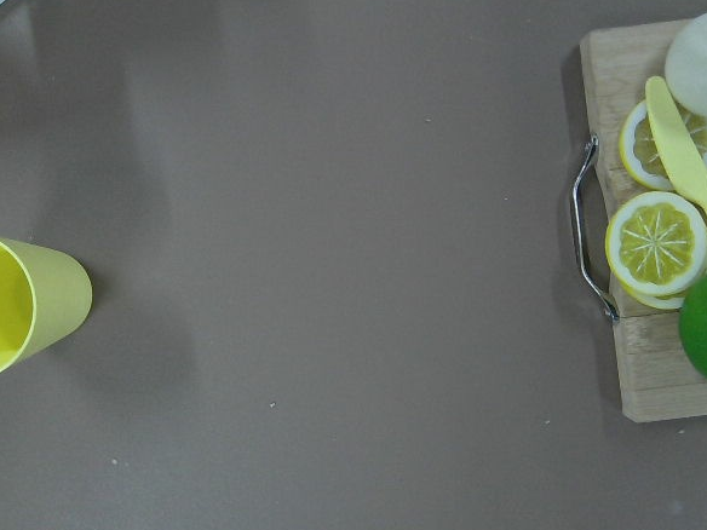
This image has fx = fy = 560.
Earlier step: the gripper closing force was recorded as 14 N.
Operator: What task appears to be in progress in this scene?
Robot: The task is not certain, but it appears to involve handling or arranging kitchen items on a tabletop.
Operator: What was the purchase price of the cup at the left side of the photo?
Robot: The photo does not show what the cup cost, so its price cannot be determined.
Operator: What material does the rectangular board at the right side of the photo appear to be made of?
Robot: Light-coloured wood
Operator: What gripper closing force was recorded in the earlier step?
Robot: 14 N
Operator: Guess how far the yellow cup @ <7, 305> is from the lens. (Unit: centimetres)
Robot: roughly 35 cm
